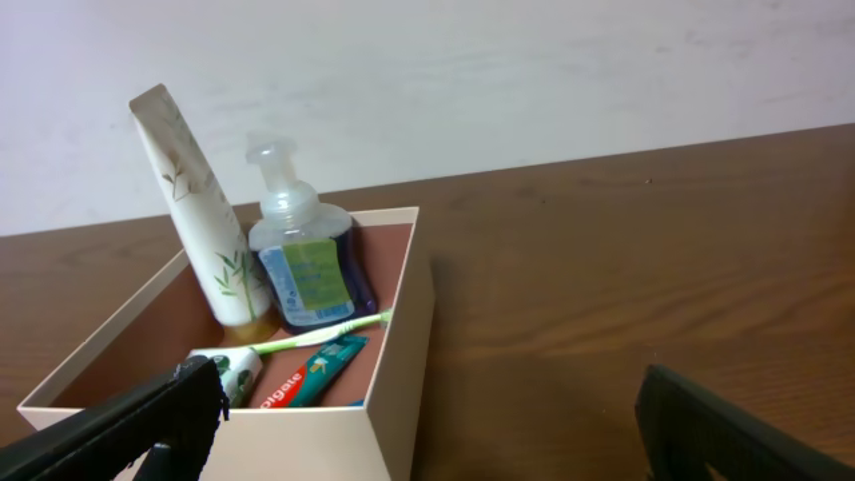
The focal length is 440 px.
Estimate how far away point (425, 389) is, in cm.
30.1
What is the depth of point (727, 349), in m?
0.290
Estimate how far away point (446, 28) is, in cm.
50.9
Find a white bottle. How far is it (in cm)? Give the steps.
Pixel: (230, 275)
Edges: (146, 93), (259, 339)
Size in the image = √((259 − 146)² + (339 − 93)²) = 271 px
Real size ≈ 20.1 cm
Depth = focal length × real size / size in the image = 440 × 20.1 / 271 = 32.6 cm
